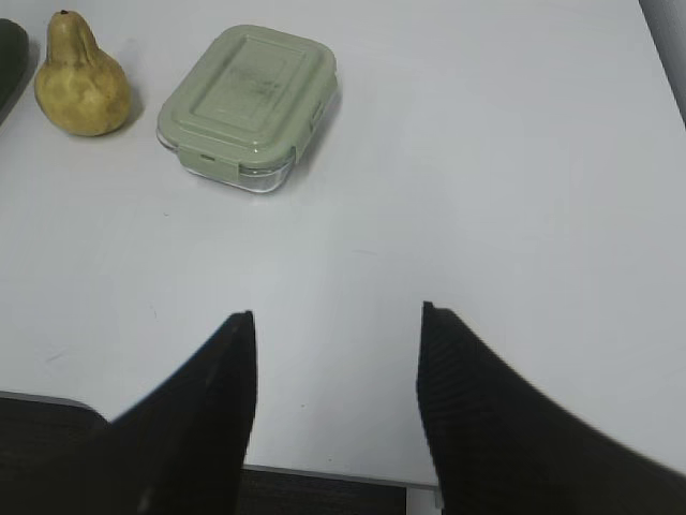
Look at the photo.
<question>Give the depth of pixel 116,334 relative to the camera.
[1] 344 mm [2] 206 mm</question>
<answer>1</answer>
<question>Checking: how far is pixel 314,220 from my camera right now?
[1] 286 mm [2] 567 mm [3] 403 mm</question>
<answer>3</answer>
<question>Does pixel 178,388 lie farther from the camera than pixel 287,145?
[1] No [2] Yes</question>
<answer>1</answer>
